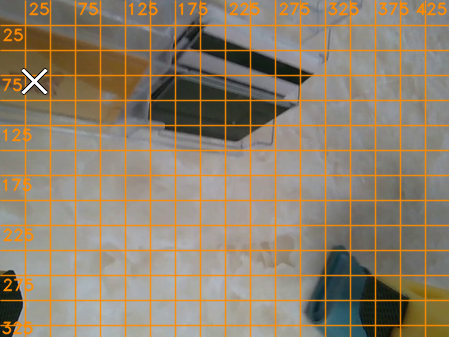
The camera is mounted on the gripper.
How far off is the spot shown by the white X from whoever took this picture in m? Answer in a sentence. The z-distance from the camera to the spot shown by the white X is 0.161 metres.
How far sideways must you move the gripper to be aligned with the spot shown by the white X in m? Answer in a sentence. The side offset from the fingertips to the spot shown by the white X works out to 0.072 metres to the left.
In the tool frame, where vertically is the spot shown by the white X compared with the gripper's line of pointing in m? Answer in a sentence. Seen from the wrist camera, the spot shown by the white X sits off the gripper axis vertically, at 0.036 metres up.
